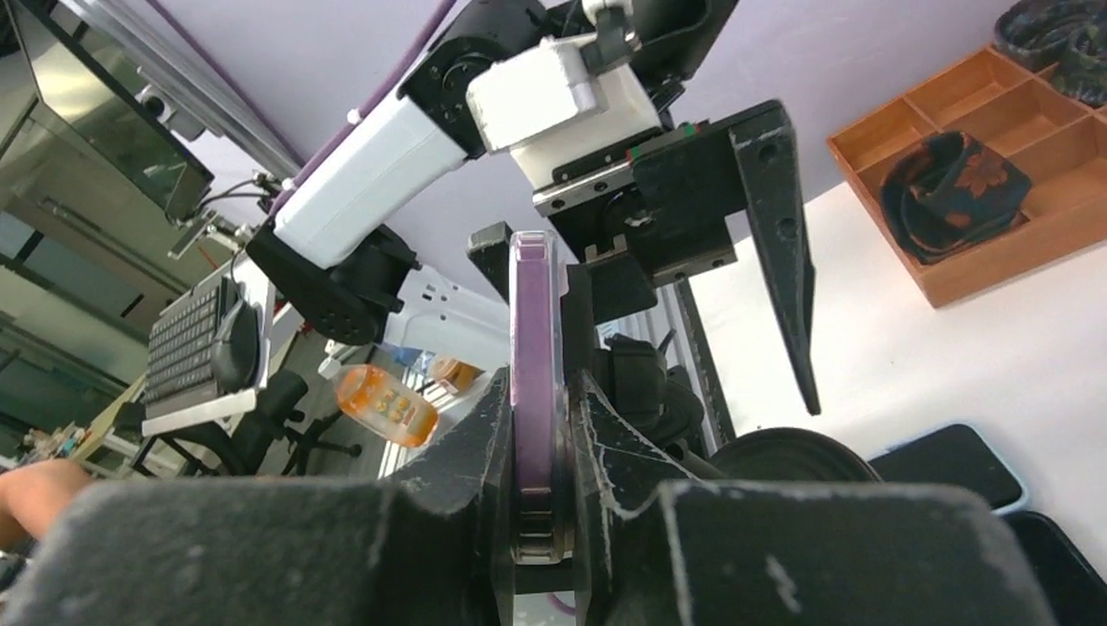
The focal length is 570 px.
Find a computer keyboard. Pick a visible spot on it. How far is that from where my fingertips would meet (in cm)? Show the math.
Where the fingertips would meet: pixel (544, 378), depth ~ 15.0 cm
Computer keyboard: pixel (182, 385), depth ~ 70.4 cm
Forward = object depth - fingertip depth = 70.4 - 15.0 = 55.4 cm
Right of the fingertips ~ -46.2 cm
Down from the fingertips ~ 7.2 cm
Straight-line distance = sqrt(forward**2 + right**2 + down**2) = sqrt(55.4**2 + (-46.2)**2 + 7.2**2) = 72.5 cm
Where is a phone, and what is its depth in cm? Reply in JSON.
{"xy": [947, 457], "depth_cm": 41.9}
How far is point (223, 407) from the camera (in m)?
0.616
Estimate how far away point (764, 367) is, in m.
0.587
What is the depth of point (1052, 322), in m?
0.438
